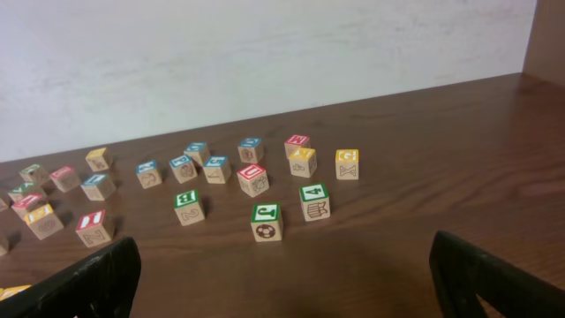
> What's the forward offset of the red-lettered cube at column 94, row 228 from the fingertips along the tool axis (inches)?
8.0 in
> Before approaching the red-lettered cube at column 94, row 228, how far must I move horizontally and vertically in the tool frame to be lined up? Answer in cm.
22.5 cm to the left and 14.9 cm down
